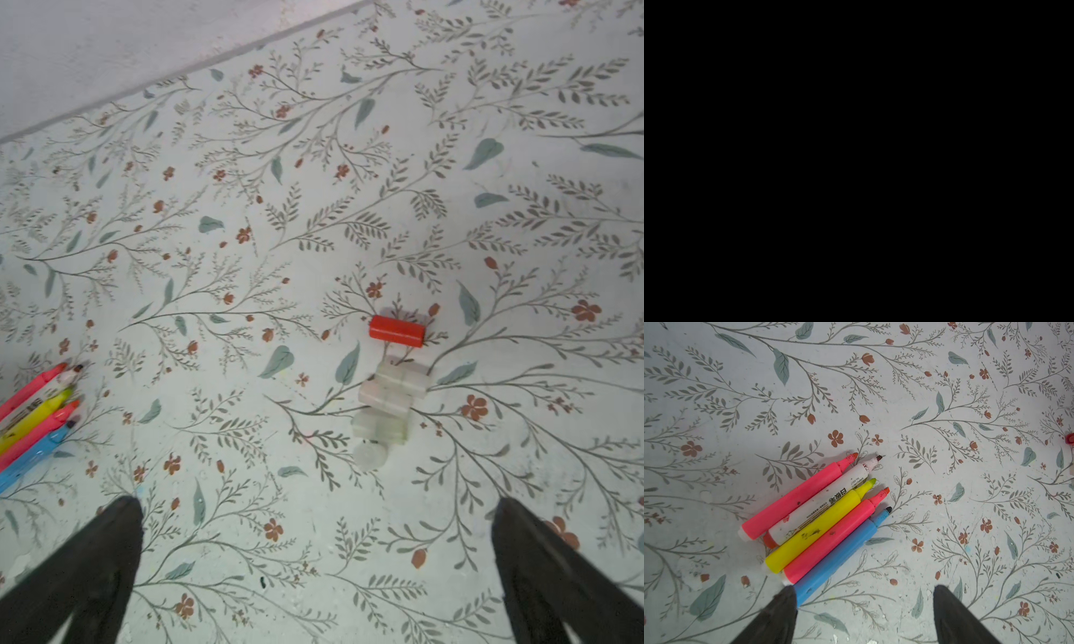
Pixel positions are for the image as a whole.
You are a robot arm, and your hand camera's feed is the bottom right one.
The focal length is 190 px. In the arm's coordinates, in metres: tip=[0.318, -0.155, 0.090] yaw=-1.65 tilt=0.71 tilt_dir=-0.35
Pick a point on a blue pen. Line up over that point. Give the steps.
Blue pen: at (835, 555)
Where the gripper would land: (844, 566)
Gap right in the image ≈ -0.010 m
Gap up in the image ≈ 0.011 m
Image right, in the arm's axes = (cos(yaw), sin(yaw)) = (cos(-1.65), sin(-1.65)) = (-0.079, -0.997)
Image up, in the arm's axes = (-sin(yaw), cos(yaw)) = (0.997, -0.079)
Move = gap right · image right + gap up · image up = -0.010 · (-0.079, -0.997) + 0.011 · (0.997, -0.079) = (0.012, 0.009) m
New position = tip + move = (0.318, -0.155) + (0.012, 0.009) = (0.330, -0.146) m
Distance to move = √(0.012² + 0.009²) = 0.015 m
Lined up before moving (within 0.02 m)? 0.015 < 0.02, so yes
